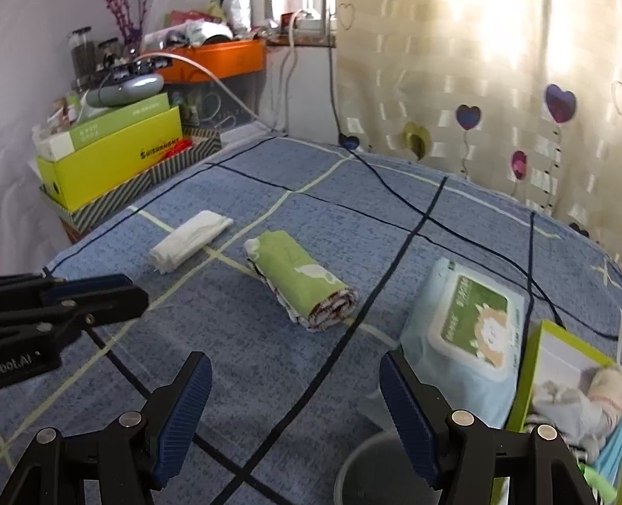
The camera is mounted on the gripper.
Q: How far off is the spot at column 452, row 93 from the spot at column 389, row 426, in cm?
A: Roughly 47.8 centimeters.
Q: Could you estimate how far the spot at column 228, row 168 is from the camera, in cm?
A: Roughly 48.0 centimeters.
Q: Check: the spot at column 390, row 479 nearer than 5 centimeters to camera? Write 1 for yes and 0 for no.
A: 0
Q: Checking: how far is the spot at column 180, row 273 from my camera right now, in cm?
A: Roughly 30.3 centimeters.
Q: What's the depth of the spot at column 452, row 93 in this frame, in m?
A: Roughly 0.418 meters.
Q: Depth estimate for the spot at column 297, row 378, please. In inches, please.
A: Roughly 8.9 inches.
